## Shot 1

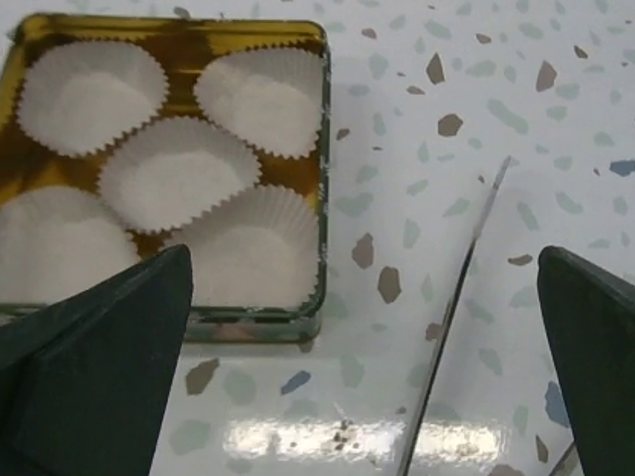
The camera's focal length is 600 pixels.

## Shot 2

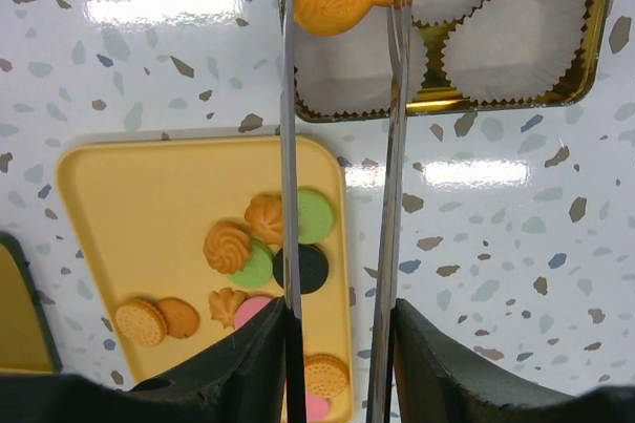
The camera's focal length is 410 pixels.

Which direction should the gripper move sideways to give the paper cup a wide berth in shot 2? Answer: left
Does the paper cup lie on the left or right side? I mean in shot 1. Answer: left
